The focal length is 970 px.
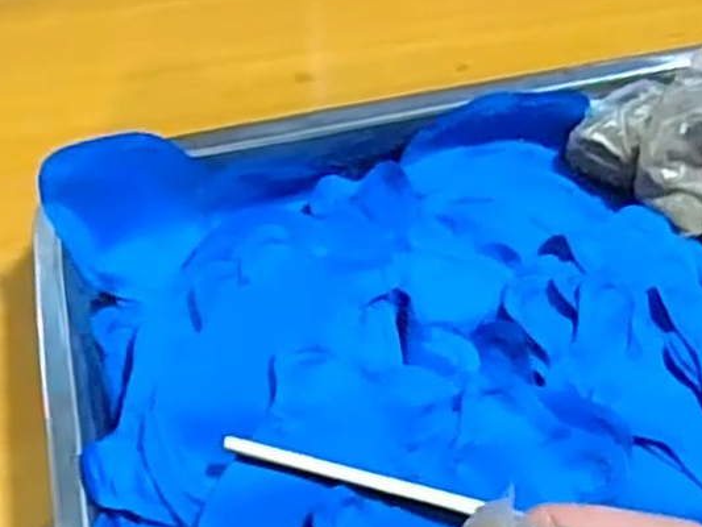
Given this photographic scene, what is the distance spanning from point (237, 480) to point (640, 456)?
153 millimetres

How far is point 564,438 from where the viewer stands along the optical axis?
0.361 m

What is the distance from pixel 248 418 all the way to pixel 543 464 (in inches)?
4.41

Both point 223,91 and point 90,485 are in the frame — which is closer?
point 90,485

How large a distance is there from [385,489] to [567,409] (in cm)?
7.9

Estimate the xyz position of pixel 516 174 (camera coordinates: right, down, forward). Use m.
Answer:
(0.078, -0.041, 0.454)

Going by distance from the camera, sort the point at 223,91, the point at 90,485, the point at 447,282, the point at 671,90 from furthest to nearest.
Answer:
the point at 223,91, the point at 671,90, the point at 447,282, the point at 90,485

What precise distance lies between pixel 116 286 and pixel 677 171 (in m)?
0.261

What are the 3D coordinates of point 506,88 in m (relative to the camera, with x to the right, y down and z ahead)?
(0.073, -0.081, 0.454)

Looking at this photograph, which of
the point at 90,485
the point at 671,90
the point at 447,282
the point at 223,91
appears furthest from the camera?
the point at 223,91

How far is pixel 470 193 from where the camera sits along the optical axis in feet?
1.443

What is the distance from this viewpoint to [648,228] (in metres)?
0.434

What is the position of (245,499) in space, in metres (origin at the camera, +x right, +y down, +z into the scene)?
(-0.037, 0.085, 0.344)

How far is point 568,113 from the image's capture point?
46.1 centimetres

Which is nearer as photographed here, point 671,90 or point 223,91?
point 671,90

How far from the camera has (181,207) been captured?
17.40 inches

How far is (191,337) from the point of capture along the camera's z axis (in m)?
0.397

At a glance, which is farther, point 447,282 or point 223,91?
point 223,91

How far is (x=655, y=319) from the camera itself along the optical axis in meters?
0.397

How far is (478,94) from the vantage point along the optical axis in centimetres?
45.1

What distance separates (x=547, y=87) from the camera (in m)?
0.458

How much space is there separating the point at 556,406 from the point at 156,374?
159 mm

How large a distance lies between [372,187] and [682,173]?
0.473 ft
